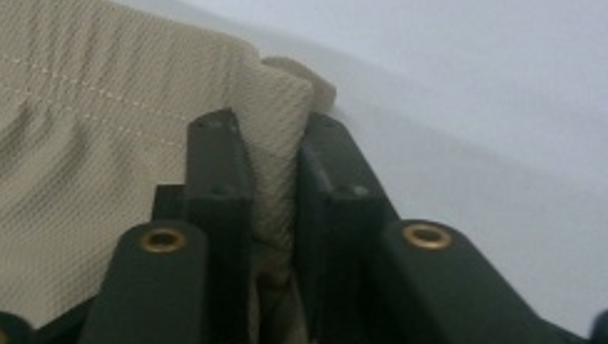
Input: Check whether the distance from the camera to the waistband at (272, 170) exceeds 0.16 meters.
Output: No.
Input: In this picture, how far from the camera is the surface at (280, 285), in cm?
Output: 9.5 centimeters.
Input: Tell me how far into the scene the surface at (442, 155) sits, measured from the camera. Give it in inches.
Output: 4.4 inches.
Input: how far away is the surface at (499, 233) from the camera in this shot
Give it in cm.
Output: 10.6 centimeters.
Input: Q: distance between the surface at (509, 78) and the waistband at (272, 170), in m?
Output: 0.055 meters.
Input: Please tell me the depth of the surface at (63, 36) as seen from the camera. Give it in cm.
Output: 11.4 centimeters.
